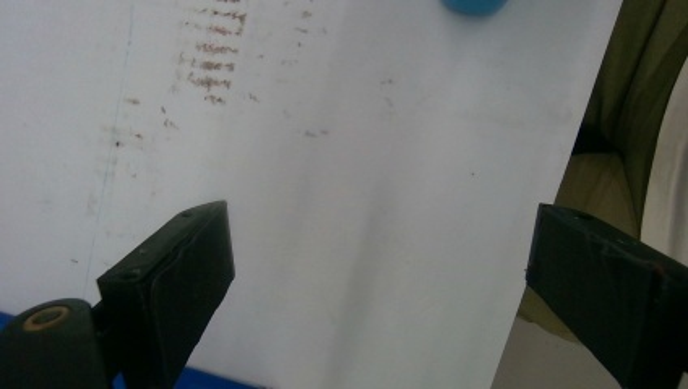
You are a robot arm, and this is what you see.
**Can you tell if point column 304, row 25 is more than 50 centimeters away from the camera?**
no

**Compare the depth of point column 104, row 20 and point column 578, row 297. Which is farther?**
point column 104, row 20

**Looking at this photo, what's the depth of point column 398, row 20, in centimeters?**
approximately 21.8 centimeters

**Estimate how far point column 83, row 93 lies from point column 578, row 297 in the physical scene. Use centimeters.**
approximately 30.0 centimeters

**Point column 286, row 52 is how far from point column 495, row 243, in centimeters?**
approximately 18.3 centimeters

